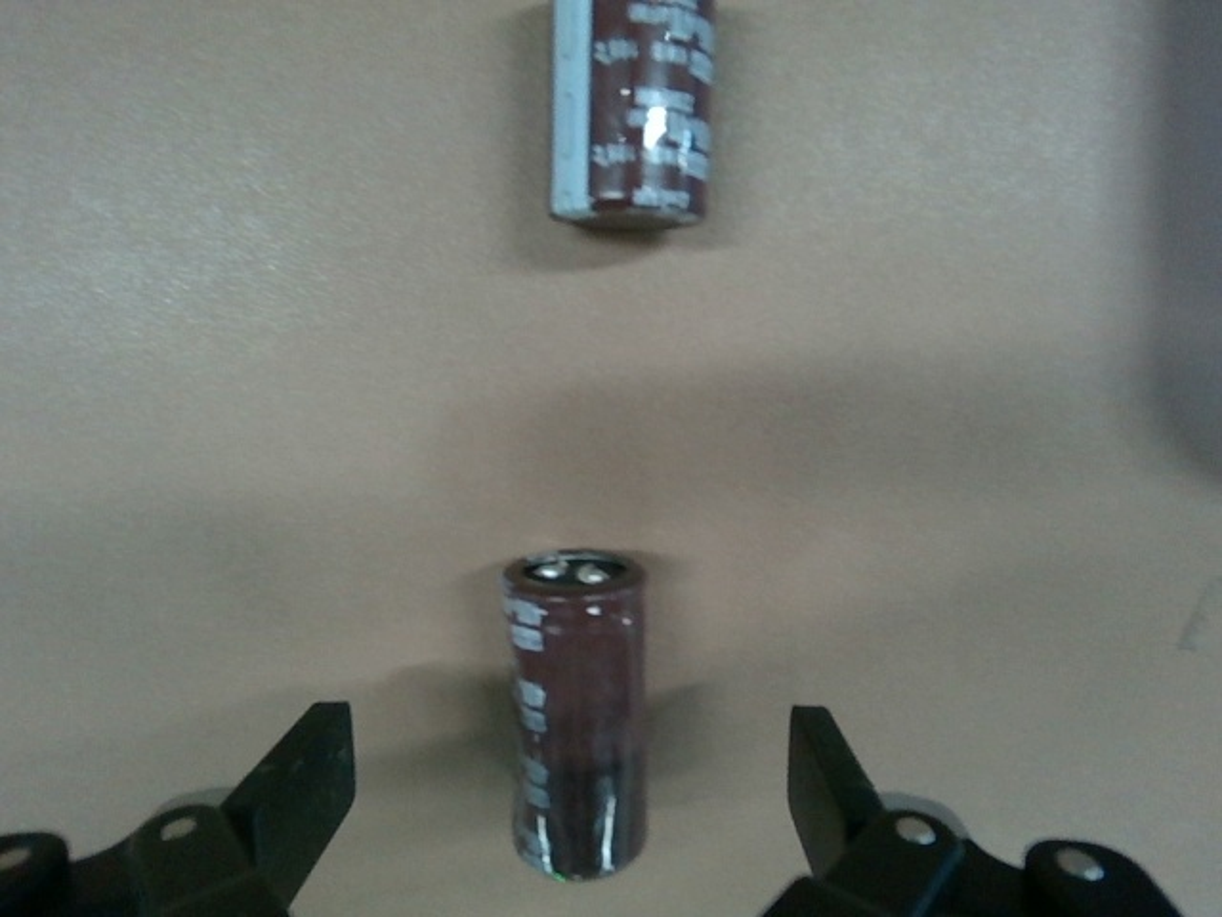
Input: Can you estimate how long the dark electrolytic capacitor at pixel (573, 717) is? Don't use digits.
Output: seven centimetres
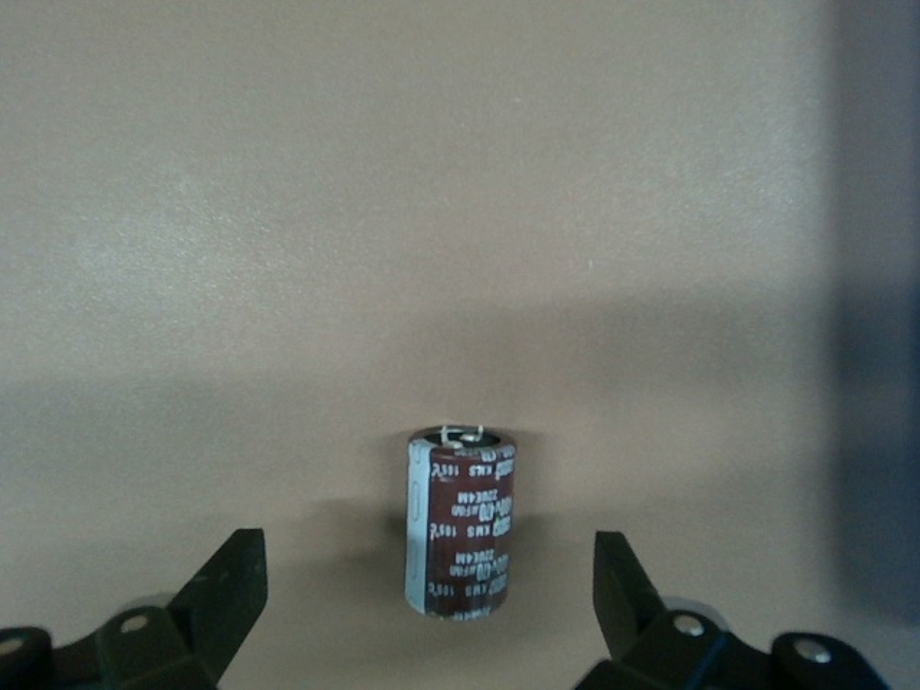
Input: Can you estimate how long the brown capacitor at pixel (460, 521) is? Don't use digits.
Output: five centimetres
